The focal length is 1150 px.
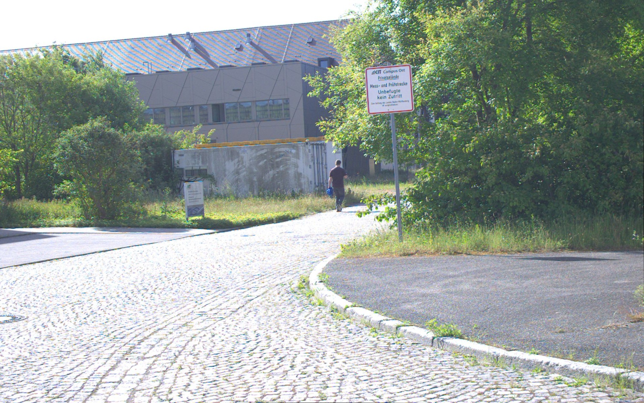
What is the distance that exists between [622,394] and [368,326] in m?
3.95

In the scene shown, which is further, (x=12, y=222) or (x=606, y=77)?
(x=12, y=222)

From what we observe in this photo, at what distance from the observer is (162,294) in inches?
578

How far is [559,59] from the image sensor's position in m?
19.6

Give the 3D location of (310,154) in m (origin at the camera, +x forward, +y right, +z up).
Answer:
(46.65, -0.39, 1.72)

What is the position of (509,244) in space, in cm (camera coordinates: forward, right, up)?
(1718, 283, -71)

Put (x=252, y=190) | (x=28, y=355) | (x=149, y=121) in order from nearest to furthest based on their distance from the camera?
(x=28, y=355) → (x=252, y=190) → (x=149, y=121)

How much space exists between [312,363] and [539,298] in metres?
3.34

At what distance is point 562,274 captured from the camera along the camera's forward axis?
44.9 ft

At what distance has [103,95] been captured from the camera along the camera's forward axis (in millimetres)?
51156

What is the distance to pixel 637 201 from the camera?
1859 centimetres

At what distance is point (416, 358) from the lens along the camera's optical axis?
29.5 feet

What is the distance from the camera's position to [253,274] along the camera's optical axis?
16613 mm

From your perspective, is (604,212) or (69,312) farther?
(604,212)

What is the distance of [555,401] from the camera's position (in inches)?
285

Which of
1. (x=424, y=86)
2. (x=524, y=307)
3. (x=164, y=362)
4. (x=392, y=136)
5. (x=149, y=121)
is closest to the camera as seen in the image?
(x=164, y=362)

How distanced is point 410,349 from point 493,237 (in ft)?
27.4

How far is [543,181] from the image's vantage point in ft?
65.9

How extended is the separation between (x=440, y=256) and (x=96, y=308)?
19.4 feet

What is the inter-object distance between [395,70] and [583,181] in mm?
5257

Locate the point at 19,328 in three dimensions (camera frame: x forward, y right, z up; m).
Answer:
(12.01, -3.13, -1.36)

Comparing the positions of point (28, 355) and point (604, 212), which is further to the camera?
point (604, 212)

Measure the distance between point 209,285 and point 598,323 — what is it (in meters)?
6.86
